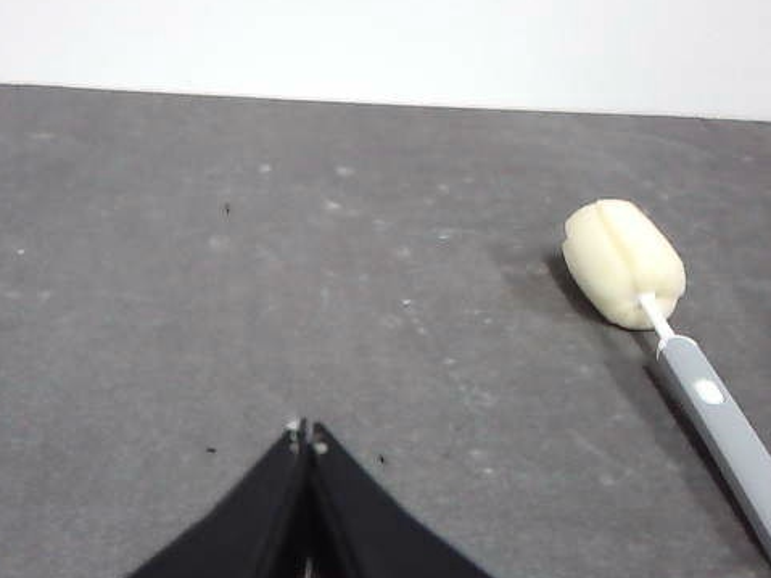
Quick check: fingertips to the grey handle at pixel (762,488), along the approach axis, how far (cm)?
12.9 cm
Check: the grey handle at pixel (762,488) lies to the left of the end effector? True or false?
false
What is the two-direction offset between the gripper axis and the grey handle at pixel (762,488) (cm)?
right: 17.8 cm / down: 9.8 cm
